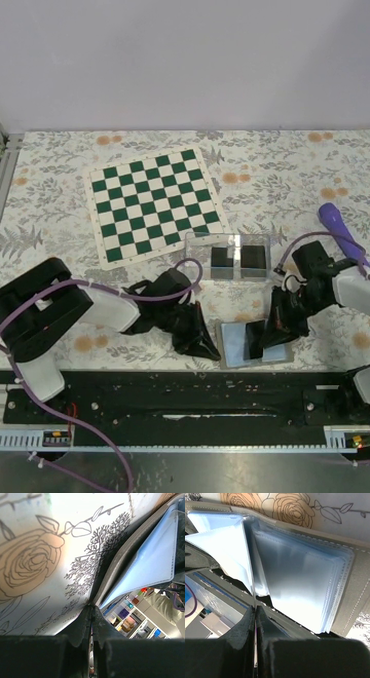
the wallet at 307,578 left-right offset - Right 3 cm.
